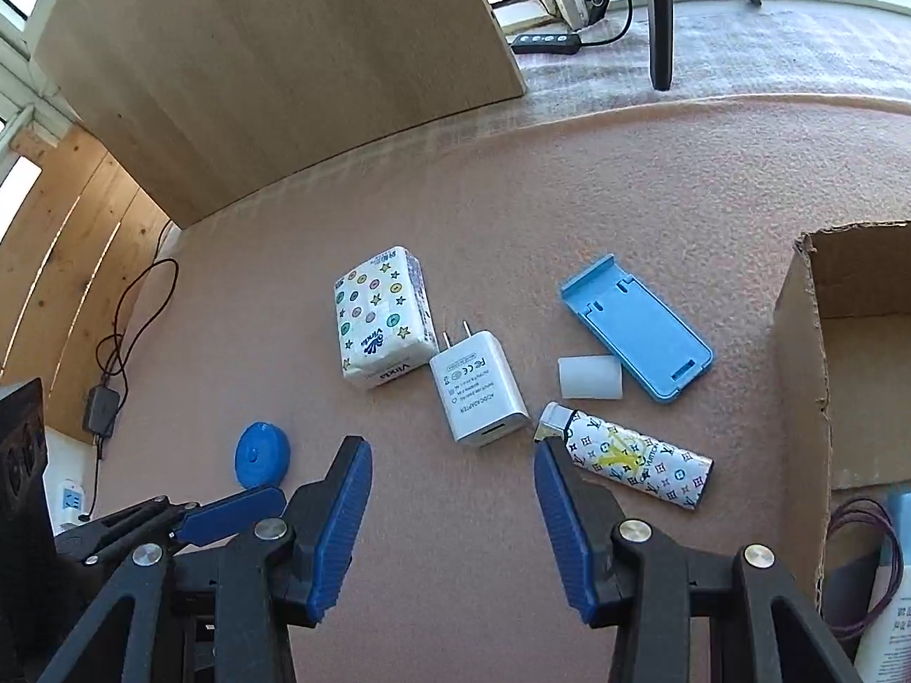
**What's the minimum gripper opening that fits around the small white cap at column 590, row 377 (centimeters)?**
2 cm

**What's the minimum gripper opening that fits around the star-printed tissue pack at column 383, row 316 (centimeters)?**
6 cm

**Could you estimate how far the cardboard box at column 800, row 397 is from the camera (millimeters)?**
119 mm

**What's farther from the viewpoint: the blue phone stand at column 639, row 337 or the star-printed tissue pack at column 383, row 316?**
the star-printed tissue pack

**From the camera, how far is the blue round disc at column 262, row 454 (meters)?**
0.26 m

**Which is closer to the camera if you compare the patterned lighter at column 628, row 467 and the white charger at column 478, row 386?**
the patterned lighter

